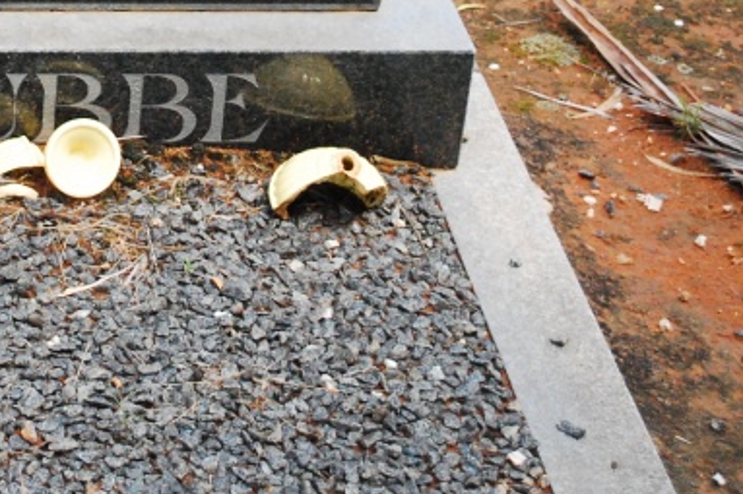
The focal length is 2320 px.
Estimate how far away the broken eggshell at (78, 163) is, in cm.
249.2
